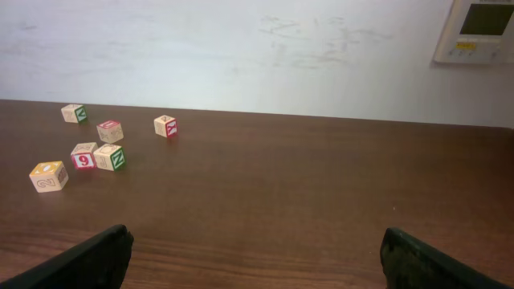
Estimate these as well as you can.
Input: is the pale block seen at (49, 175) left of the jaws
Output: Yep
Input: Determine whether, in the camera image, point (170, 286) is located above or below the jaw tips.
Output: Below
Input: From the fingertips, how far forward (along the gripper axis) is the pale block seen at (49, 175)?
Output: 22.7cm
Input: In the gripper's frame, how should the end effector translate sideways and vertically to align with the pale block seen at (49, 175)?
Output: 28.1cm to the left, 11.4cm down
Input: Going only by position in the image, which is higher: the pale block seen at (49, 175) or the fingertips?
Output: The pale block seen at (49, 175)
